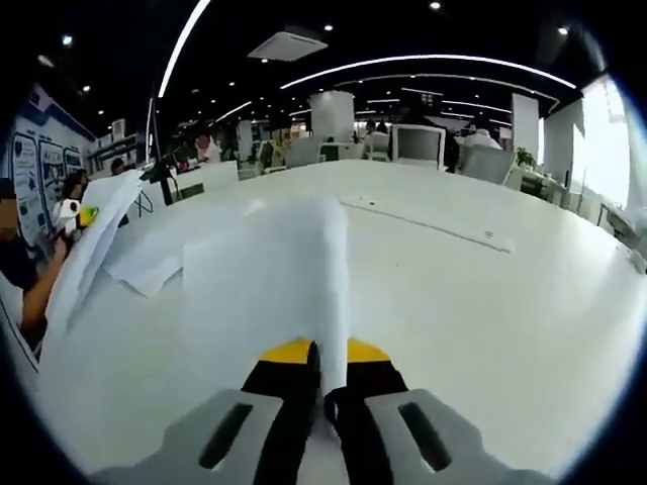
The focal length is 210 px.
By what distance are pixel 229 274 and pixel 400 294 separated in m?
0.152

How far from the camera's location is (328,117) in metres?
5.884

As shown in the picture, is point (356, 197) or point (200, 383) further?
point (356, 197)

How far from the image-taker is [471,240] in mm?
226

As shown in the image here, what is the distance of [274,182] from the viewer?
0.596 m

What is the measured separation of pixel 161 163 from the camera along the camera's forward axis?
0.601 meters

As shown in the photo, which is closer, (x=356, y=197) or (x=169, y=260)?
(x=169, y=260)

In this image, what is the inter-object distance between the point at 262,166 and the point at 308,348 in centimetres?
260.0

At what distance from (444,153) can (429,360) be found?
1.879m

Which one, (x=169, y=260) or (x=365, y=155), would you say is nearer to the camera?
(x=169, y=260)

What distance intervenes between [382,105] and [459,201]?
292.32 inches

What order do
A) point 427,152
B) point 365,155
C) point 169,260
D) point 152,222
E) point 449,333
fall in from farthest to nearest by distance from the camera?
point 365,155 → point 427,152 → point 152,222 → point 169,260 → point 449,333

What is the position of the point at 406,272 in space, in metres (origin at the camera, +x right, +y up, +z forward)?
(0.076, -0.025, 0.184)

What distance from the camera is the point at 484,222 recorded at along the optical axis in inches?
10.84

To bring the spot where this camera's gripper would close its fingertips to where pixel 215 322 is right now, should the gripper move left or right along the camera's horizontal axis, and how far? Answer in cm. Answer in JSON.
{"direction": "left", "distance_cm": 9.3}

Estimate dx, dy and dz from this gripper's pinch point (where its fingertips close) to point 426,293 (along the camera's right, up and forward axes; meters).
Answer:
(0.072, 0.016, 0.029)

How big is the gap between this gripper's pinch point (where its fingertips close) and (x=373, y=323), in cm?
2.4

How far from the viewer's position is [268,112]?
501.9cm

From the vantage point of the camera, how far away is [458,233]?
0.803 feet

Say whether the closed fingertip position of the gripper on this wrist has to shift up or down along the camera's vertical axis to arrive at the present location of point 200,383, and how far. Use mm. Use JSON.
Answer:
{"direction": "down", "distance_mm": 29}

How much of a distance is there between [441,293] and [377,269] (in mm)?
63

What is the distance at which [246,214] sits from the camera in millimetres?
350

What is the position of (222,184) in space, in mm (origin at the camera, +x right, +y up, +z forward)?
(-1001, 605, 1884)

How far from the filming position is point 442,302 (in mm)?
144

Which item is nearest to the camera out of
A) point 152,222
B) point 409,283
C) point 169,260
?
point 409,283

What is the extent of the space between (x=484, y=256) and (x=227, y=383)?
26.8 cm

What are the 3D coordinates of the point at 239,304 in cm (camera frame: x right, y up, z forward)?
(-6.8, -4.8, 15.7)
